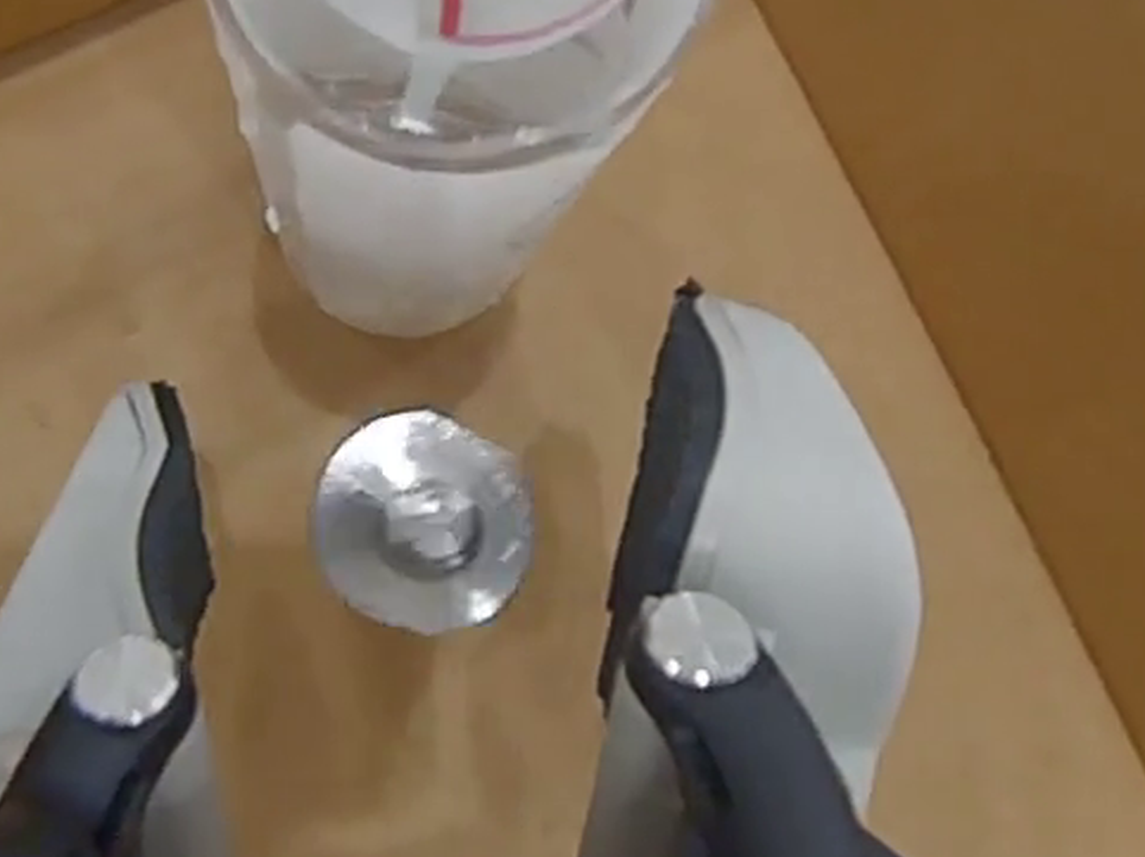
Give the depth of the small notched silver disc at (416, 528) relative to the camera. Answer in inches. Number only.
6.4
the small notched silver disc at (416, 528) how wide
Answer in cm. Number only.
3.3
